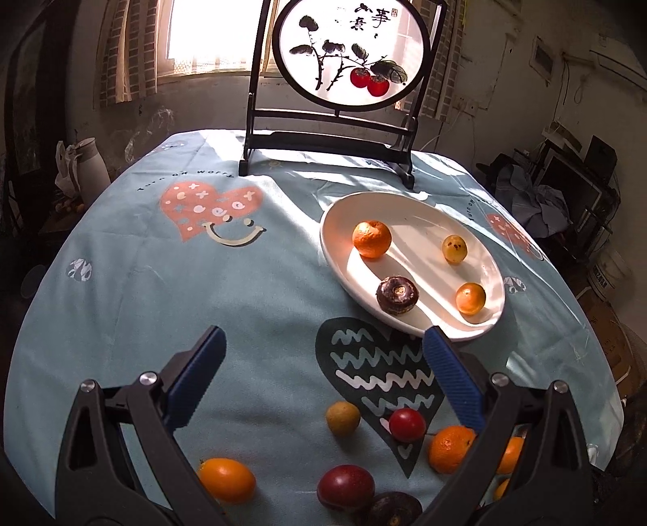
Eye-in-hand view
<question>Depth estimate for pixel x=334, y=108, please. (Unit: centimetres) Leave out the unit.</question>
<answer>43.5</answer>
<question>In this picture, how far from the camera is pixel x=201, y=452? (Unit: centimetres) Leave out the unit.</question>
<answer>12.3</answer>
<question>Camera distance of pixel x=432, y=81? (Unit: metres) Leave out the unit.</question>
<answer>0.762</answer>
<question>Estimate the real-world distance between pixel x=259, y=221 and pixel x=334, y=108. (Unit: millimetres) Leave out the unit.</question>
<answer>294</answer>
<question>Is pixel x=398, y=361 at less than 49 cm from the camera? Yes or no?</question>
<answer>yes</answer>
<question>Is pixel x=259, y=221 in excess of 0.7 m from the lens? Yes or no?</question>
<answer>no</answer>
